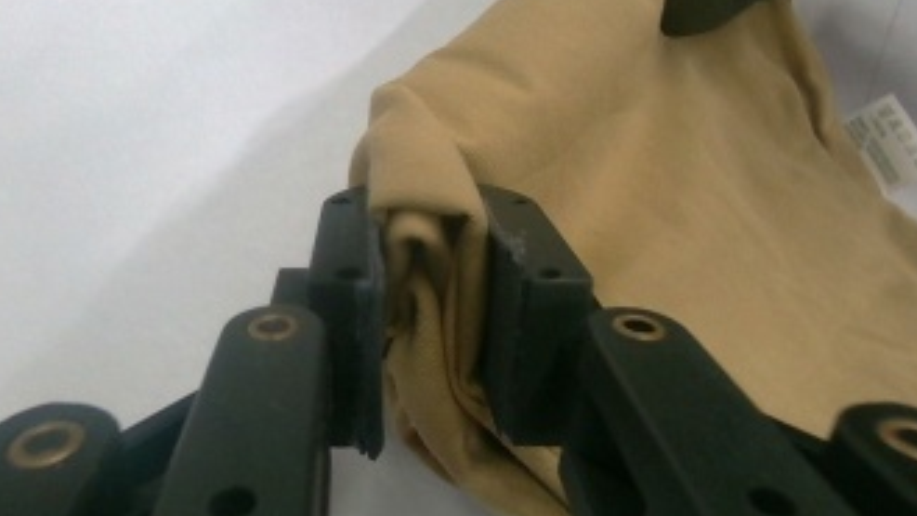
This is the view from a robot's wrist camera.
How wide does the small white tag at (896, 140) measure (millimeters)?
about 20 millimeters
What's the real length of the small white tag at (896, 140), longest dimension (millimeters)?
about 31 millimeters
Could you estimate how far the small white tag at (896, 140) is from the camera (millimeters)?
about 206 millimeters
